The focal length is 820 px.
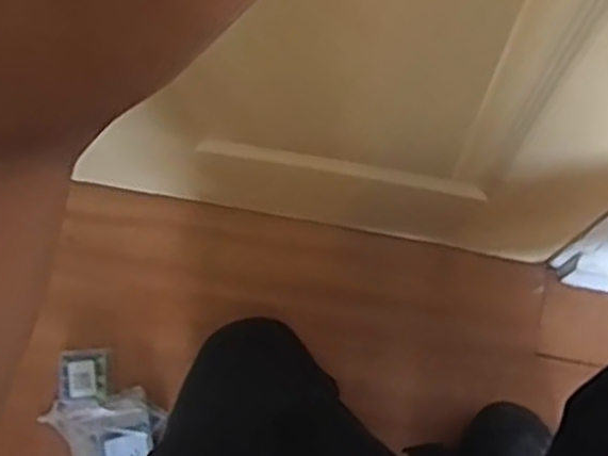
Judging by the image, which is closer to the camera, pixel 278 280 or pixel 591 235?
pixel 591 235

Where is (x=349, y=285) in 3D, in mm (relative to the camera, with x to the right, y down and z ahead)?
(57, 70, 1009)

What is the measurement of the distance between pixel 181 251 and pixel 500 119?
0.525m

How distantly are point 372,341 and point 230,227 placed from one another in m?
0.224

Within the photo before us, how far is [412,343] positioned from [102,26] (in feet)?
2.636

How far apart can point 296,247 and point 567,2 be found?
0.613 m

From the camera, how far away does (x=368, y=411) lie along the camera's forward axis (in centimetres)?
98.0

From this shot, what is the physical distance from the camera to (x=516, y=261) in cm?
97.1

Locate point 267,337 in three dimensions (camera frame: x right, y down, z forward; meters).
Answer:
(-0.038, 0.116, 0.868)

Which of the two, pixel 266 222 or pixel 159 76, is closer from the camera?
pixel 159 76

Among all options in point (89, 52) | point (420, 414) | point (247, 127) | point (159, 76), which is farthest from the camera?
point (420, 414)

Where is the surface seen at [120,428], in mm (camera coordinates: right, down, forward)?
(-206, 226, 927)

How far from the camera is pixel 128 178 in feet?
3.262

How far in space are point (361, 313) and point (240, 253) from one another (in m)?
0.168

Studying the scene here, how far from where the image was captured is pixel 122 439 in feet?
3.032

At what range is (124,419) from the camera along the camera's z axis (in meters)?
0.928

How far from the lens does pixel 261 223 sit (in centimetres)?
101.4

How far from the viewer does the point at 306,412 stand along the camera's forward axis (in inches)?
30.67

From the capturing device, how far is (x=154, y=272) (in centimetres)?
102.5

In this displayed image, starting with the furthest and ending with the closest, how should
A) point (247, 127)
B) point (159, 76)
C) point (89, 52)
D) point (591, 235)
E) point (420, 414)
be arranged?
point (420, 414) → point (591, 235) → point (247, 127) → point (159, 76) → point (89, 52)

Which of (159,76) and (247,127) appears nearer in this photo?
(159,76)

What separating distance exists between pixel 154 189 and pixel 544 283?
0.482 metres

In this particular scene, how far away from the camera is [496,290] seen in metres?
0.980
